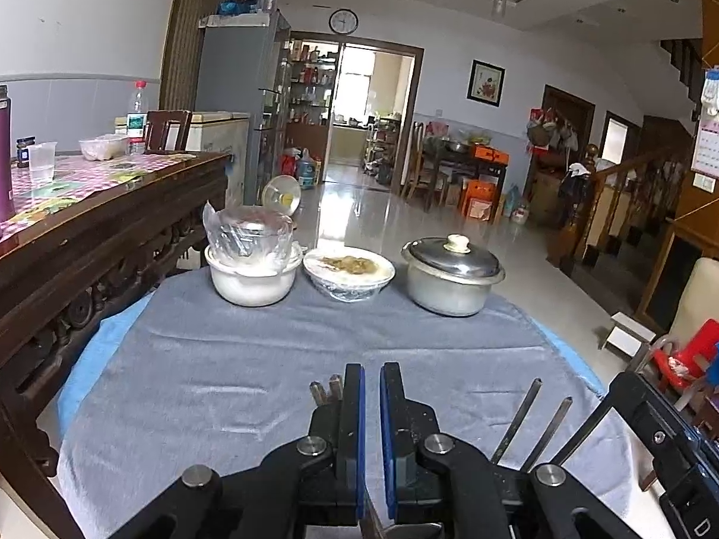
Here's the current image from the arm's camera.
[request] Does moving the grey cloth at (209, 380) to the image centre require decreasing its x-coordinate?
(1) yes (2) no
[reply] 2
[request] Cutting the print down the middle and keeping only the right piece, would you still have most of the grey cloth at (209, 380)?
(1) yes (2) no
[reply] 2
